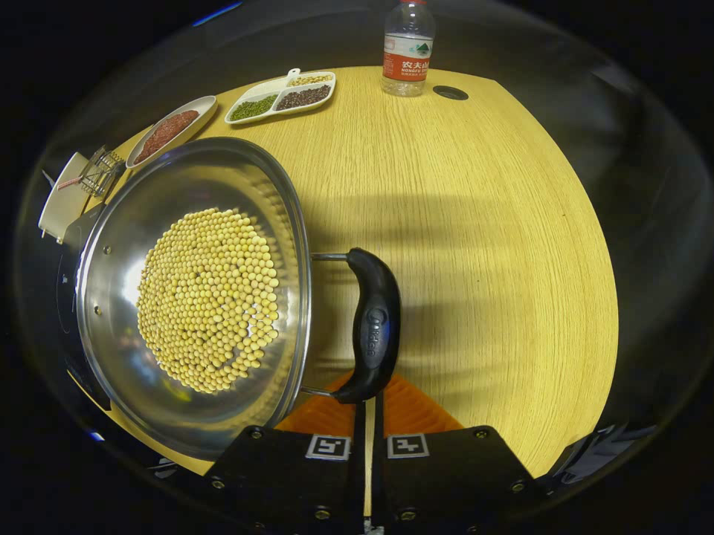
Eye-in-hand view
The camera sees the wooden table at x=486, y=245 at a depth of 6.6 inches.
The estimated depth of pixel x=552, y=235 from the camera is 6.5 inches.
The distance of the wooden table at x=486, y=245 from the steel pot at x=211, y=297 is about 9.0 inches.
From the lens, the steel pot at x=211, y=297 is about 6.7 inches away.
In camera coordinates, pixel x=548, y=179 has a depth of 7.3 inches.
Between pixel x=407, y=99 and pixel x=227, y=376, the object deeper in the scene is pixel x=407, y=99.
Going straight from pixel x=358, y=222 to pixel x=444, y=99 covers 10.4 inches.
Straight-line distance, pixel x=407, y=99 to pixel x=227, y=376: 15.9 inches.
